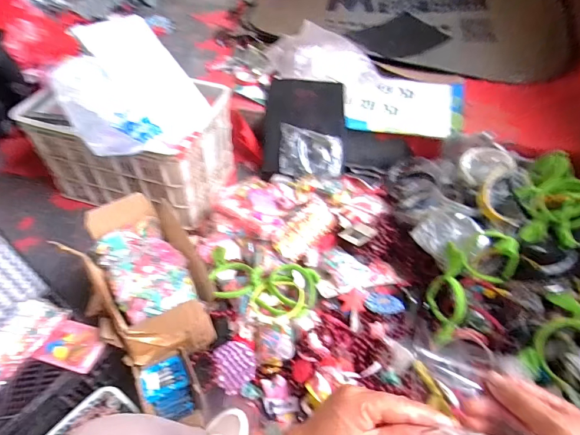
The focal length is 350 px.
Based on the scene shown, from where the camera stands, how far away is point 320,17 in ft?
5.564

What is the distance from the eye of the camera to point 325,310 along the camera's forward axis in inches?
36.65

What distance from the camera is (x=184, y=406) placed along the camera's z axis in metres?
0.664

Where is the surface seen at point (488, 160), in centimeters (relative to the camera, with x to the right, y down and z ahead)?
(60.0, -17.3, 108.6)

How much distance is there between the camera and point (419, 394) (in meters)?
0.724

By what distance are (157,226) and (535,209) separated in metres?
0.922

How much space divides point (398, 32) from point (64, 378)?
1.824 m

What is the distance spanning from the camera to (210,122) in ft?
3.229

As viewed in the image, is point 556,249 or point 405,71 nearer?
point 556,249

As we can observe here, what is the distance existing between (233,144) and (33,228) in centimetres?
68.8

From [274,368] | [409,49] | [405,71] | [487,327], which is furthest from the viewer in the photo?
[409,49]

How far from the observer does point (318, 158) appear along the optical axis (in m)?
1.153

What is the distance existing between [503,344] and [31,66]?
1698mm

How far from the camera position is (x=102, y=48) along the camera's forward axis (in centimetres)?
89.0

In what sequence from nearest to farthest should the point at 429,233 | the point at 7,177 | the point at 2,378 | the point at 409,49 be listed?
the point at 2,378 → the point at 429,233 → the point at 7,177 → the point at 409,49

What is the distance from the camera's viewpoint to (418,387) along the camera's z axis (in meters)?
0.737

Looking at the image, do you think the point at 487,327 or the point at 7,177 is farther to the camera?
the point at 7,177

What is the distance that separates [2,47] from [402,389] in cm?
153.1

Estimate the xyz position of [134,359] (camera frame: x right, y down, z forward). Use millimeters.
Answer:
(-278, 252, 607)

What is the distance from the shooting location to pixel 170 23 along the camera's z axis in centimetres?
161.2

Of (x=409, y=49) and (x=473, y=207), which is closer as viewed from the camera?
(x=473, y=207)

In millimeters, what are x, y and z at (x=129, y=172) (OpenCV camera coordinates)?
(-447, -125, 951)

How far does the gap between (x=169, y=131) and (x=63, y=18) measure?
3.673ft
